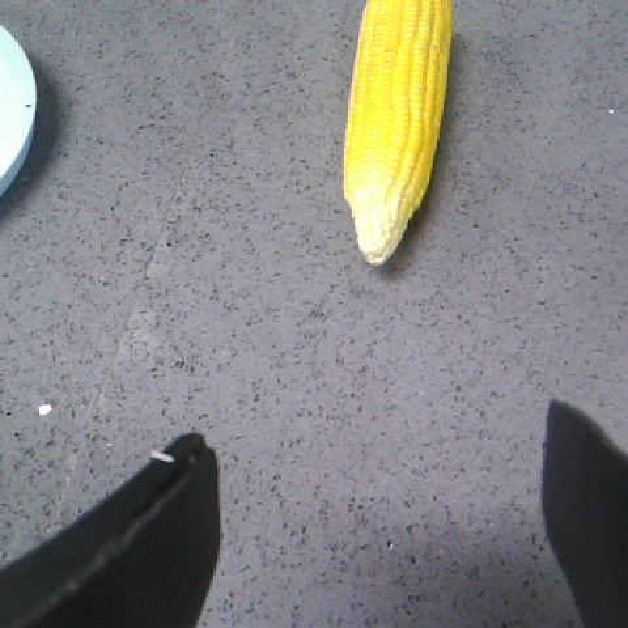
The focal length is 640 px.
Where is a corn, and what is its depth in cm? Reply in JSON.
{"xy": [398, 85], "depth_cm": 31.2}
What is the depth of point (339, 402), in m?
0.27
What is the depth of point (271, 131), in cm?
35.6
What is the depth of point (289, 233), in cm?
32.0
